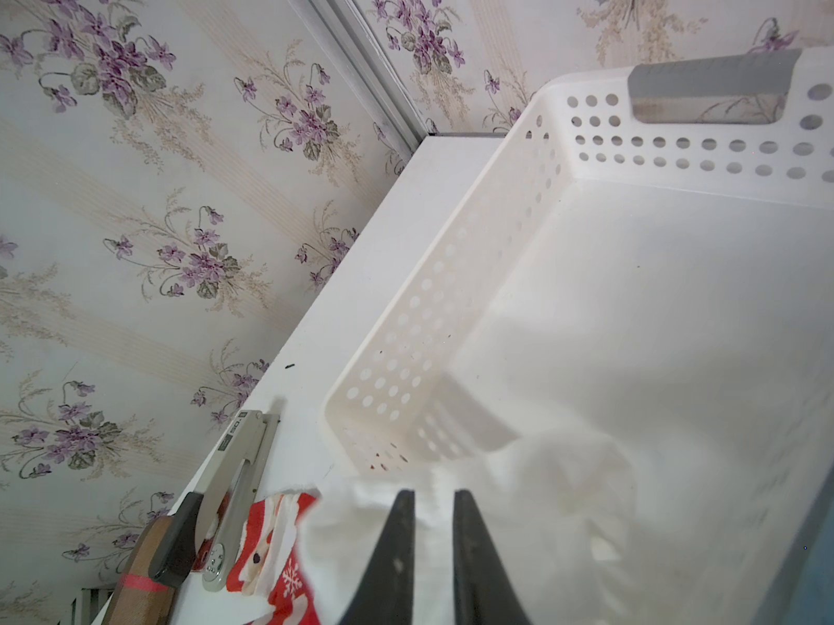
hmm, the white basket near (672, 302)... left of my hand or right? Right
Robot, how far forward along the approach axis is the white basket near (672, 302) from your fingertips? 0.143 meters
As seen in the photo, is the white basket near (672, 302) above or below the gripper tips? Above
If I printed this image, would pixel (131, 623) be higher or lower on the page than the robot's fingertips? Lower
